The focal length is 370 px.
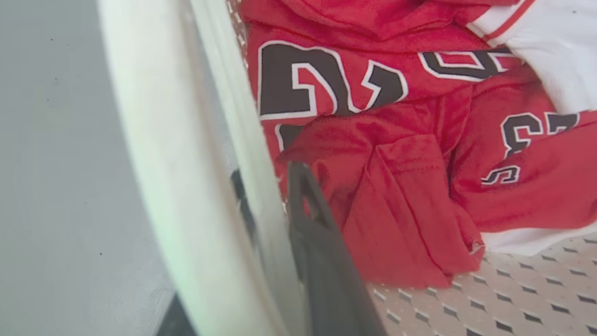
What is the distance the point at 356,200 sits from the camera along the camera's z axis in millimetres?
232

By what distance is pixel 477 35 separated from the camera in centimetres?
22.6

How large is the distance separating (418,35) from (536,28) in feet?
0.229

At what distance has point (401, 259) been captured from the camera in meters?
0.218

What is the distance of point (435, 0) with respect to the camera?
0.215m

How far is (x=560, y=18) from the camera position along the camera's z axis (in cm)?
22.1

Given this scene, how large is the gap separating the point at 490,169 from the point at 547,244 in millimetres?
59

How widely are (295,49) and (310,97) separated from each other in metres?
0.034

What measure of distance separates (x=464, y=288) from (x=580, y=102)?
0.431ft

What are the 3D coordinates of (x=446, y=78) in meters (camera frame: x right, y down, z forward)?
(0.088, -0.054, 0.220)

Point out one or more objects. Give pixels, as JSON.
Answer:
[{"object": "white side handle", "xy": [142, 118]}]

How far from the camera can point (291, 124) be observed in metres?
0.218

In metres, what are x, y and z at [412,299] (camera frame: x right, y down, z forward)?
(0.065, 0.075, 0.215)

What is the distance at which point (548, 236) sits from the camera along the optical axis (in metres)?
0.229

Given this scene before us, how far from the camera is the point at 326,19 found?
0.695 ft
